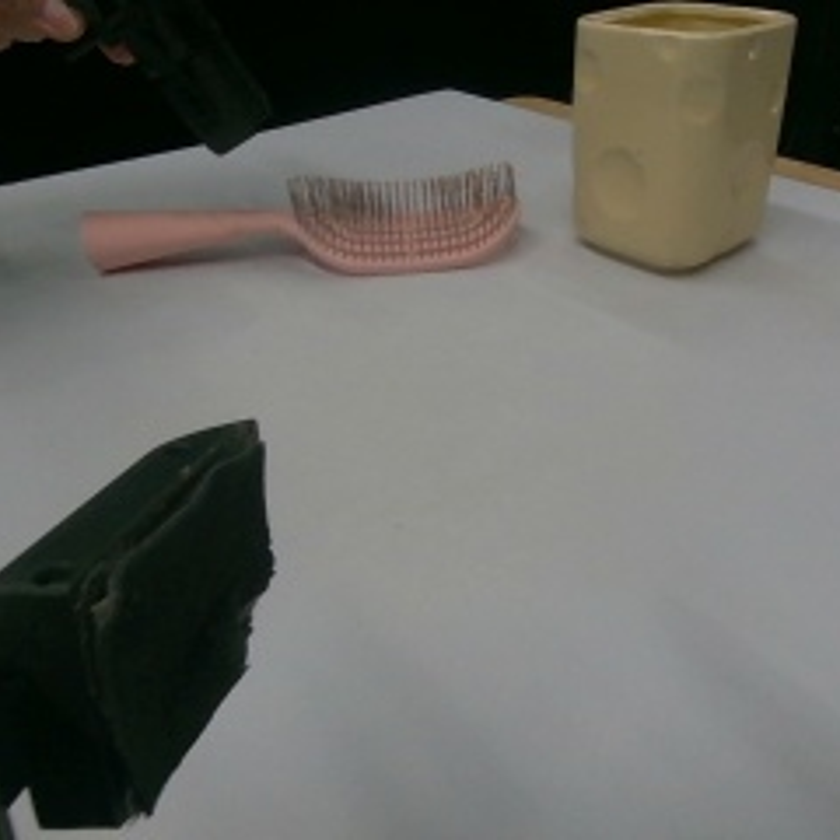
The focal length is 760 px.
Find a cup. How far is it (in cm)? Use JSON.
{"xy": [684, 61], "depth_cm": 31.4}
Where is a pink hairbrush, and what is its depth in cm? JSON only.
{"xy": [435, 222], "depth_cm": 40.0}
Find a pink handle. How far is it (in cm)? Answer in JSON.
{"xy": [127, 236], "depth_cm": 38.7}
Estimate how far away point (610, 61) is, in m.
0.336
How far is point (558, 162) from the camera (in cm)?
52.4
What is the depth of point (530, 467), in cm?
25.9
